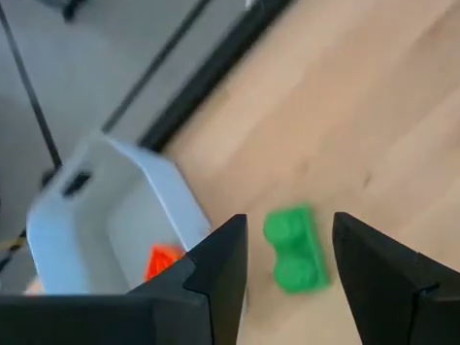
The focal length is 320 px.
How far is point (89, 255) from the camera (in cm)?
31.1
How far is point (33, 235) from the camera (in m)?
0.282
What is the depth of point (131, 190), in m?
0.346
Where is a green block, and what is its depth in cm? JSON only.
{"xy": [296, 251], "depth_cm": 22.3}
